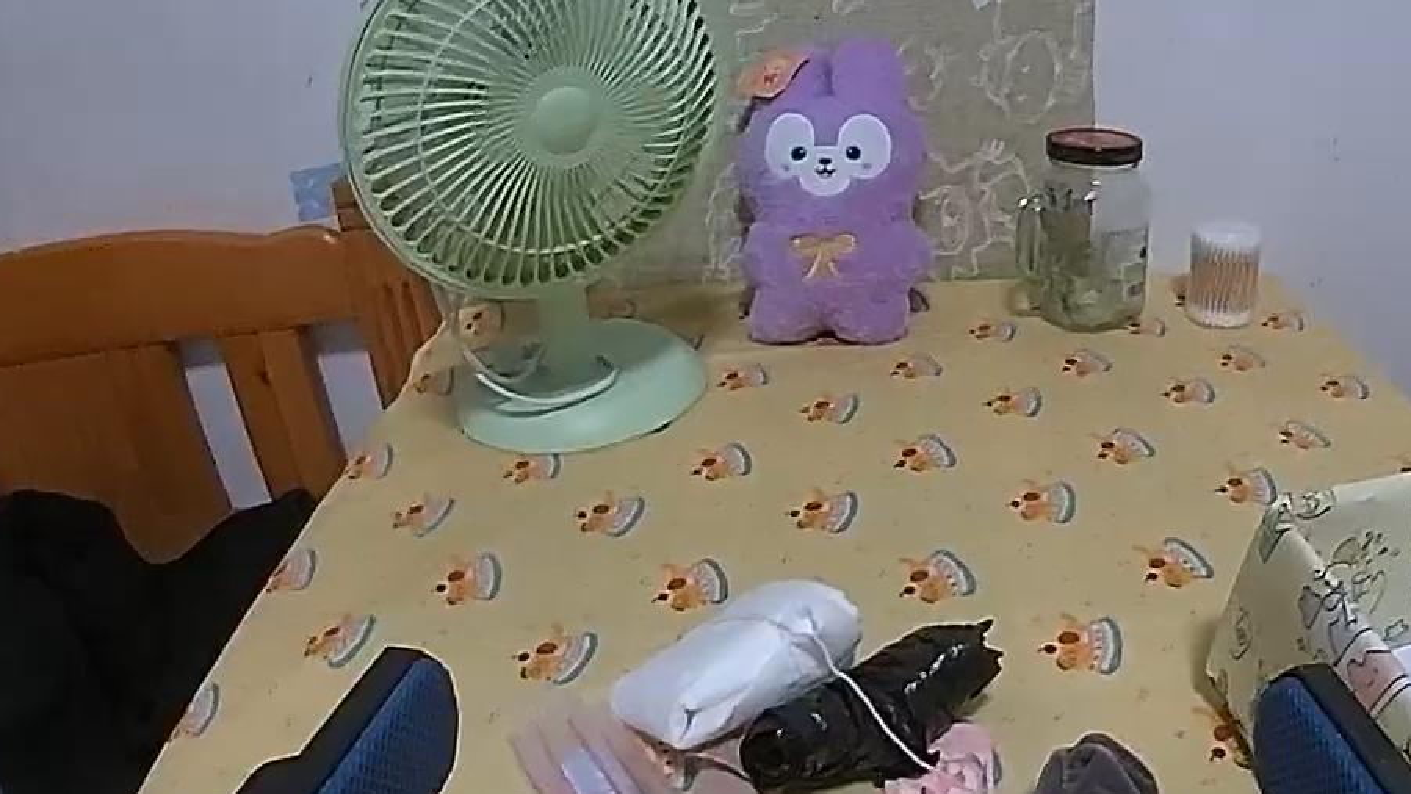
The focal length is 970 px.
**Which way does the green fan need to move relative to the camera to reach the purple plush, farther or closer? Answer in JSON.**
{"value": "farther"}

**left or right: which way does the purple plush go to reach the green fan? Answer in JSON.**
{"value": "left"}

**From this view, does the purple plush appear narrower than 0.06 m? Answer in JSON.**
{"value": false}

